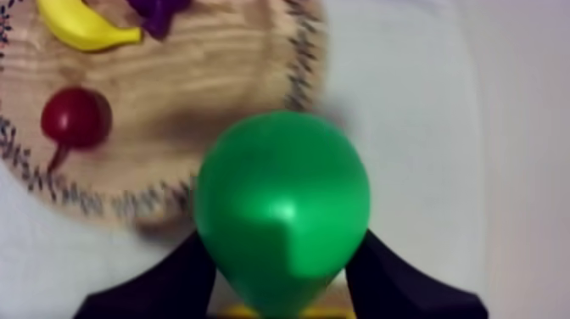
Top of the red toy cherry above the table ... 4.4 cm
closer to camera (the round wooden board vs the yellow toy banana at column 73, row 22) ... The yellow toy banana
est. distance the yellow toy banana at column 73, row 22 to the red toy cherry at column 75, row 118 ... 7.4 cm
